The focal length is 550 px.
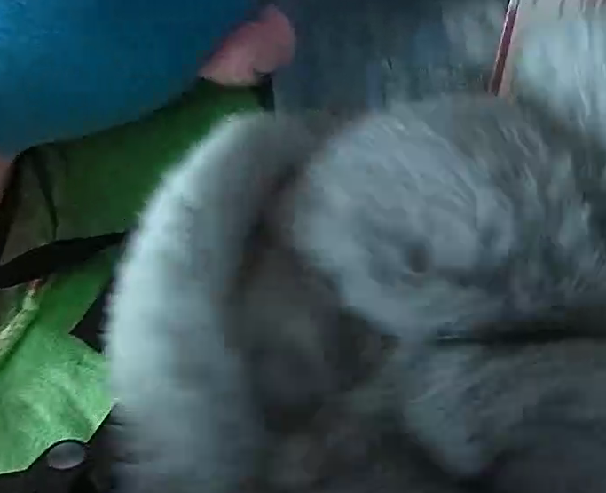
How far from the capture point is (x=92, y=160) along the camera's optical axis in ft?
0.484

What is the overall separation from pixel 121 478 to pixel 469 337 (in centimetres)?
6.1

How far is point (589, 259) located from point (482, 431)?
33mm

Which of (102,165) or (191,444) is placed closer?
(191,444)

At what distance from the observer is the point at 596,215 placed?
0.260 feet

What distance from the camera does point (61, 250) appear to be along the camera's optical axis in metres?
0.138

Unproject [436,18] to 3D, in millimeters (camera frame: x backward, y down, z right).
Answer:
(-149, -68, 38)

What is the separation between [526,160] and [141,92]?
84 mm

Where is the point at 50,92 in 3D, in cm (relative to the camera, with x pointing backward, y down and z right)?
(-10.5, -3.1, -5.6)

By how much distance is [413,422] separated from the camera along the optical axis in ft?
0.262

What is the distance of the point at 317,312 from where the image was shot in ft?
0.286

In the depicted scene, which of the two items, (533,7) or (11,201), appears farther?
(11,201)

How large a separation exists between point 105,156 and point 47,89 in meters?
0.044

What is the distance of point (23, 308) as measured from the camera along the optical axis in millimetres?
134

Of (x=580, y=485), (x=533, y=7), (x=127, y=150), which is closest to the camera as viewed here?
(x=580, y=485)

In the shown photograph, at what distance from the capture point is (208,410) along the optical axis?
0.081 meters

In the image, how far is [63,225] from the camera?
14.4cm

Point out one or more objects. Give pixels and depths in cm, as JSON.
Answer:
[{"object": "fluffy grey plush toy", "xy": [392, 351], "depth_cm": 8.6}]
